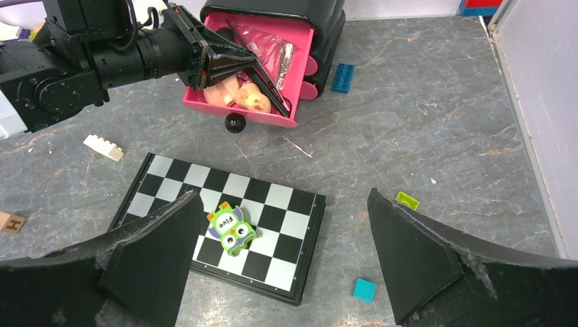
<question>Current distance from fingertips to the chequered board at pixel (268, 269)?
A: 290 millimeters
B: 546 millimeters
C: 1028 millimeters
D: 154 millimeters</question>
<answer>A</answer>
<question>Current distance from fingertips to the pink tray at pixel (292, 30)?
A: 600 millimeters
B: 360 millimeters</question>
<answer>B</answer>
